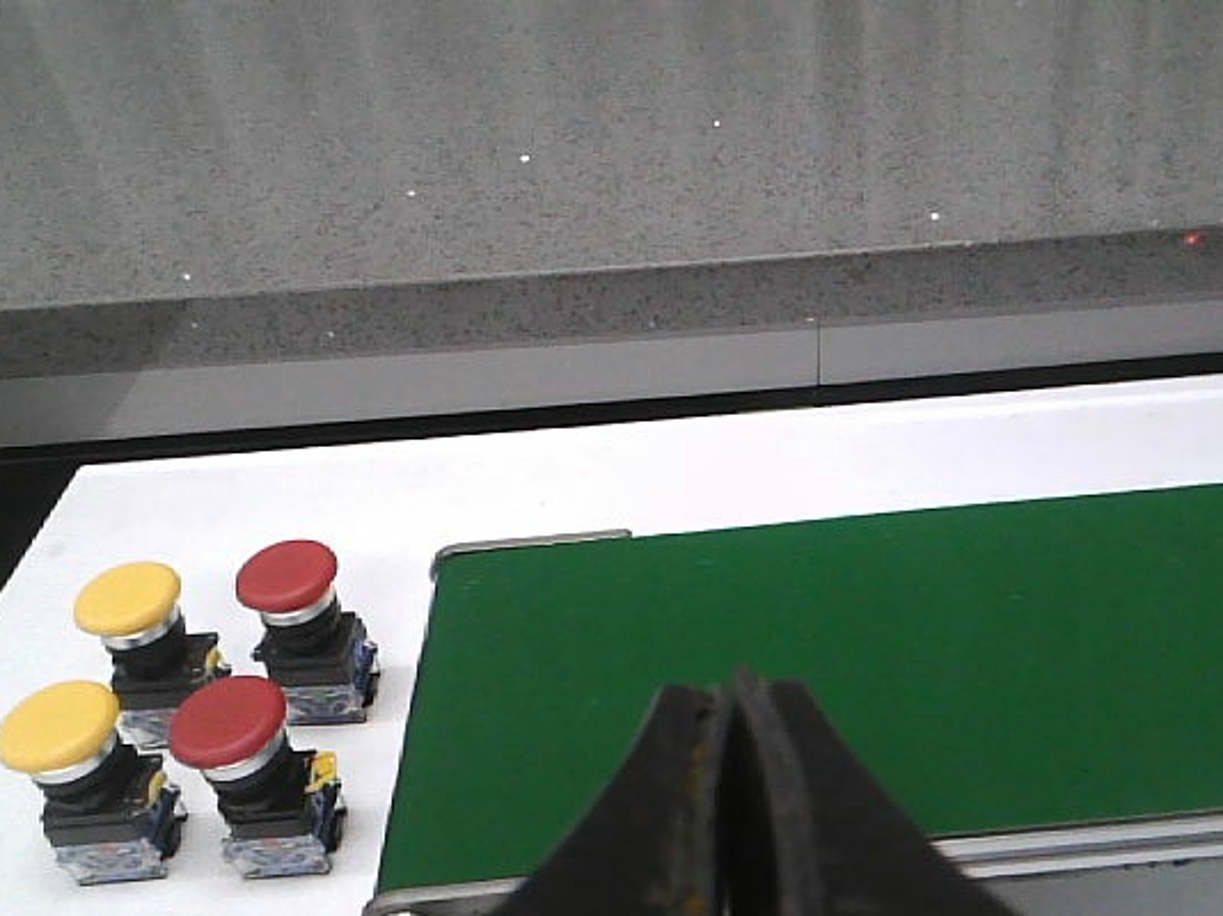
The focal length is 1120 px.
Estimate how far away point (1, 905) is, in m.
0.408
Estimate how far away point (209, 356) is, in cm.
59.4
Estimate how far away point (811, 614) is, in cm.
40.8
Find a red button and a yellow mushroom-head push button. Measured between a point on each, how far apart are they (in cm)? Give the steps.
Red button: pixel (230, 720), depth ≈ 37.3 cm
Yellow mushroom-head push button: pixel (113, 814), depth ≈ 39.1 cm
Difference across the image ≈ 6.0 cm
Depth difference = 39.1 − 37.3 = 1.8 cm
Distance = √(difference across the image² + depth difference²) = √(6.0² + 1.8²) = 6.3 cm
